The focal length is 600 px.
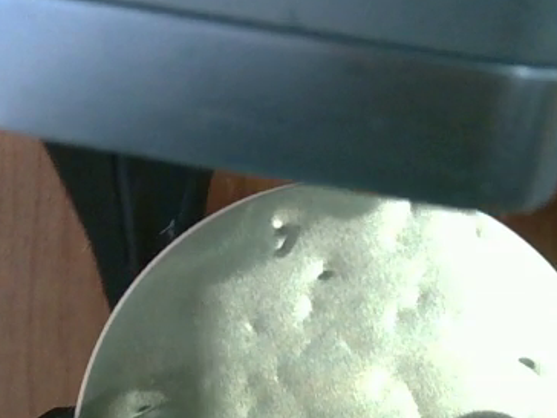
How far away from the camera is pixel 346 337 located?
0.288 feet

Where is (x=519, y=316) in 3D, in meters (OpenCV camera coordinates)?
(0.036, 0.016, 0.086)

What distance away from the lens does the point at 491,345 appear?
0.279ft

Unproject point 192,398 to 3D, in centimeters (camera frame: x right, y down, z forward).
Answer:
(-1.2, 2.8, 8.8)

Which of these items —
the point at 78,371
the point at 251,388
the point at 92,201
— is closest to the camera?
the point at 251,388

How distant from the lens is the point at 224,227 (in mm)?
93

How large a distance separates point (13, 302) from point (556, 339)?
0.447 ft

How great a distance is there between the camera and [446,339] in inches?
3.38

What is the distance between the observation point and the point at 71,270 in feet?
0.537

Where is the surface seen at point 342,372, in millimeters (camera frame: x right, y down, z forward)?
(9, 24, 87)

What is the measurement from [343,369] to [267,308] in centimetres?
1.5

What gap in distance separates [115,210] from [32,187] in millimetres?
66

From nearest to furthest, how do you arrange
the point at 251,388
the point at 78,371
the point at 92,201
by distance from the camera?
the point at 251,388, the point at 92,201, the point at 78,371

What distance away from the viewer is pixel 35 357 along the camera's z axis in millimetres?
161

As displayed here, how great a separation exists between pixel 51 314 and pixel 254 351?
9.3 centimetres

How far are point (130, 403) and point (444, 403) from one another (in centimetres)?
4.6

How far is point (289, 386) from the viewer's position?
8.7cm

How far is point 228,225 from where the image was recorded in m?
0.093

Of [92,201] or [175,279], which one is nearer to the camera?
[175,279]

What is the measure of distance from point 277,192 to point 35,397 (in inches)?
4.10

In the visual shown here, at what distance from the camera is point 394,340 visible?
0.285 feet

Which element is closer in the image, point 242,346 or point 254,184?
point 242,346

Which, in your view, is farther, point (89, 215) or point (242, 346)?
point (89, 215)
